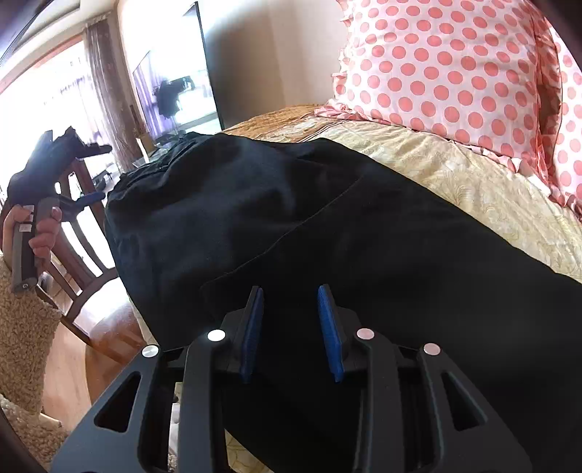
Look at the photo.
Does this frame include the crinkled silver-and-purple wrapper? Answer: no
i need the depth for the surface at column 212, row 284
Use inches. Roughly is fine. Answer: 5
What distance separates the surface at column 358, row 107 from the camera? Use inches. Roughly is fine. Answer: 16
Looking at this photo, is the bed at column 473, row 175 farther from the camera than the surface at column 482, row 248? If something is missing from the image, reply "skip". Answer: yes
